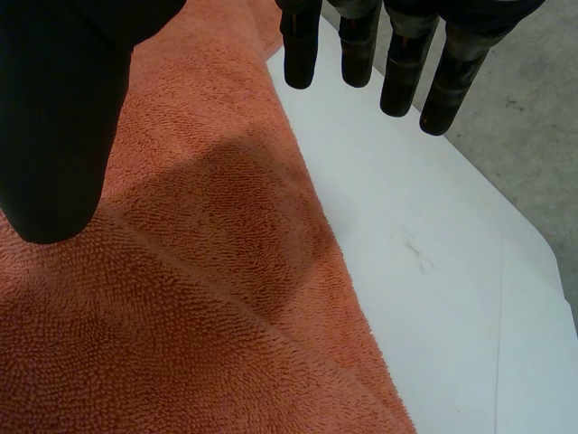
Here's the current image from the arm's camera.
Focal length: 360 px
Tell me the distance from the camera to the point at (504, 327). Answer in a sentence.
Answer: In camera coordinates, the point at (504, 327) has a depth of 13.1 in.
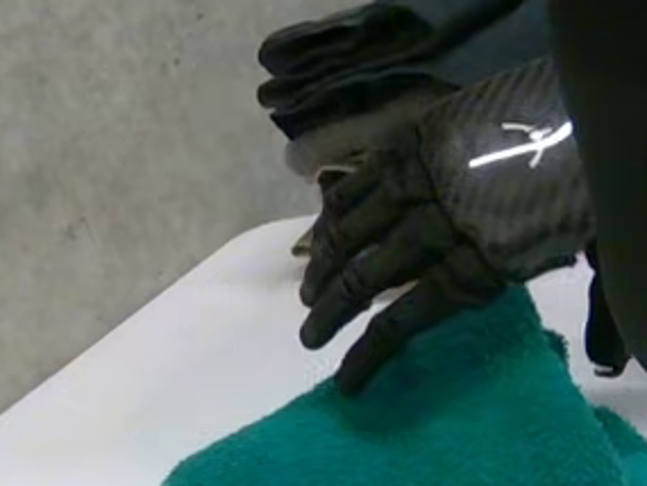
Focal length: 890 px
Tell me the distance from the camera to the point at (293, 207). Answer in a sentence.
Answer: In camera coordinates, the point at (293, 207) has a depth of 44.4 in.
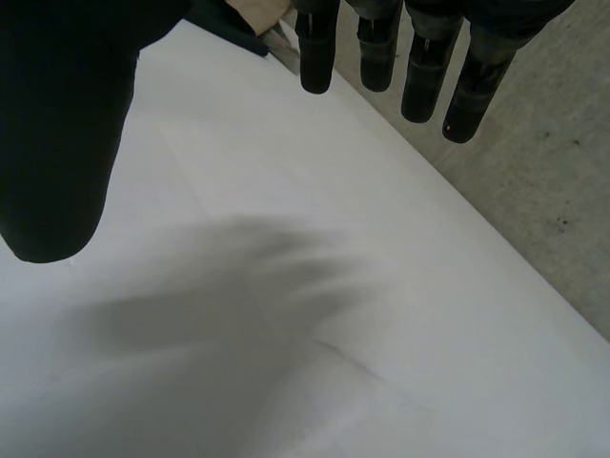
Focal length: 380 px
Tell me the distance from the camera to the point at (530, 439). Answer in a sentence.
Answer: In camera coordinates, the point at (530, 439) has a depth of 9.4 in.
